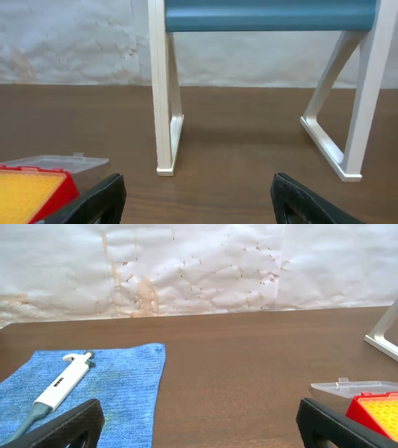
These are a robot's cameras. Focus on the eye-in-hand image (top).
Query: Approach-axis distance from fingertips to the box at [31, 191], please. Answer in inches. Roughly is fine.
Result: about 3 in
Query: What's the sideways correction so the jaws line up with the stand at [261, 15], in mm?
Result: 72 mm right
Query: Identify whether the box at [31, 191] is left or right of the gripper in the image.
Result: left
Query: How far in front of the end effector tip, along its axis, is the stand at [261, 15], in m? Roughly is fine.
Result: about 0.20 m
